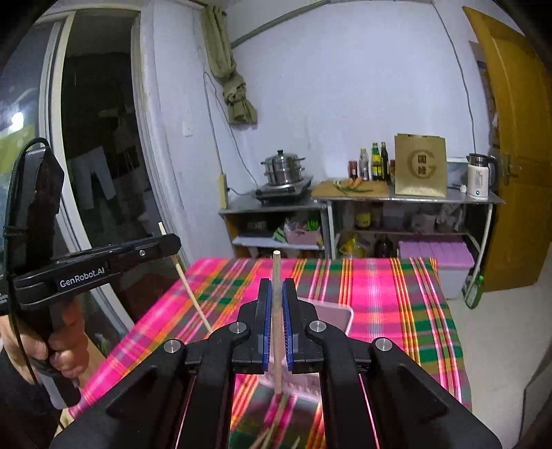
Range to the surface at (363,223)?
The surface at (363,223) has a depth from the camera of 1.388 m.
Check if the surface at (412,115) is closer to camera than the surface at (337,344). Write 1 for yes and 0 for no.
0
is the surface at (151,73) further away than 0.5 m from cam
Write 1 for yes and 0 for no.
1
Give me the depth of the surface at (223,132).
The surface at (223,132) is at a depth of 1.389 m.
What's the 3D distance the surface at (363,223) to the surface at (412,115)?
The 3D distance between the surface at (363,223) and the surface at (412,115) comes to 0.853 m.
